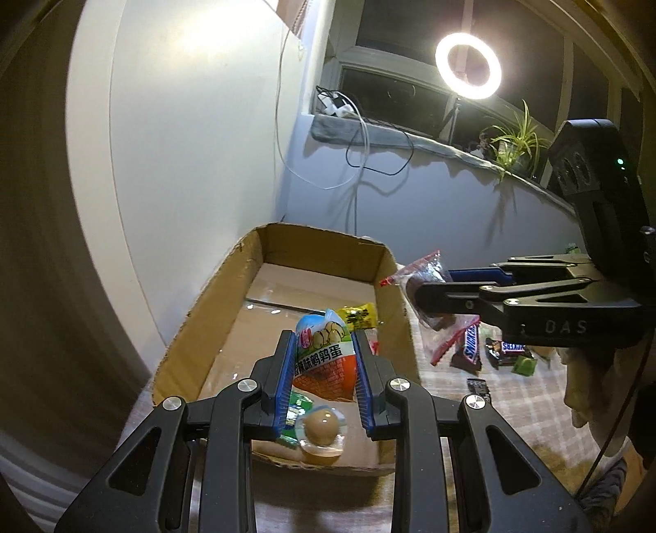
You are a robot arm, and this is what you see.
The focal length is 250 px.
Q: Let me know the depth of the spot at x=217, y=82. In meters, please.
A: 0.201 m
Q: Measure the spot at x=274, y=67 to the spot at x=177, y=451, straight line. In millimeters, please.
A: 502 mm
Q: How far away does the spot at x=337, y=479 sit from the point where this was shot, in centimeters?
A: 14.0 cm
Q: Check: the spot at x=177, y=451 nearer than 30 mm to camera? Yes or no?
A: no
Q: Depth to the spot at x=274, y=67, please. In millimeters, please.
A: 331 mm
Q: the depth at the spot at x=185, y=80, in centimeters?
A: 14.9 cm
